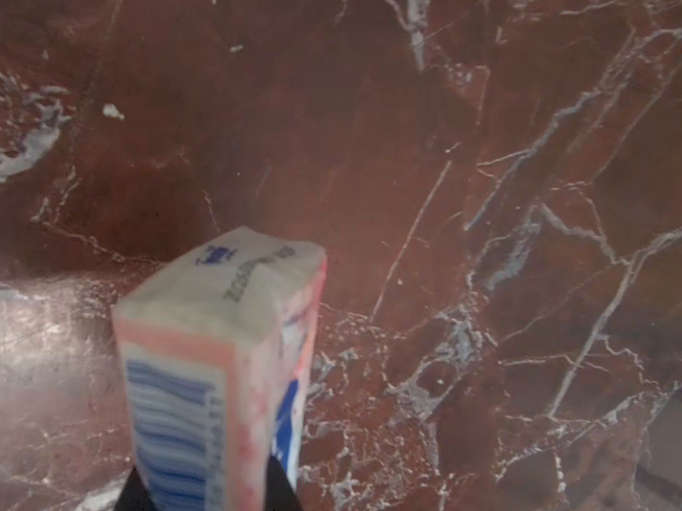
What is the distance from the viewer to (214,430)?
0.07 m

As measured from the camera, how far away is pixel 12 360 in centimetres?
11.4

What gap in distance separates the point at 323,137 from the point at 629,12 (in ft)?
0.45

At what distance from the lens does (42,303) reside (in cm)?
11.4

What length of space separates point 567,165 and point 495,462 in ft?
0.45

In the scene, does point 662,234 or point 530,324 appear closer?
point 530,324

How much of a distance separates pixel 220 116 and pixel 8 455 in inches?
4.43

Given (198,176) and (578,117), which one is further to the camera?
(578,117)

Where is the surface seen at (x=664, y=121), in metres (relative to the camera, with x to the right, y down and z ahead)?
(0.131, -0.056, 0.246)

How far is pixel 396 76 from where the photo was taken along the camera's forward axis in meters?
0.16

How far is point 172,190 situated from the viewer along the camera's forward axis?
0.13m

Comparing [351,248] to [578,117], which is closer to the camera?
[351,248]

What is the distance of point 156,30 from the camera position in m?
0.11

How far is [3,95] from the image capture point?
0.304 ft

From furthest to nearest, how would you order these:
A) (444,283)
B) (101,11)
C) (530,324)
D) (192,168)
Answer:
1. (530,324)
2. (444,283)
3. (192,168)
4. (101,11)

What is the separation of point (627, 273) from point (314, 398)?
17.1cm

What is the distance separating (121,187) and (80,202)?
0.01 m

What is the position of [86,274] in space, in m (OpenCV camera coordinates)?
(-0.070, 0.006, 0.119)

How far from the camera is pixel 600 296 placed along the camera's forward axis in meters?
0.27

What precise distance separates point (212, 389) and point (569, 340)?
234mm

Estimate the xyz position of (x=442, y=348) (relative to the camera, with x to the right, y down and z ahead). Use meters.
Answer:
(0.037, 0.035, 0.217)

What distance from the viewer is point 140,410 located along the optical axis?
0.07 m

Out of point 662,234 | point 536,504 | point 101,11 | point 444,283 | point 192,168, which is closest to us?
point 101,11
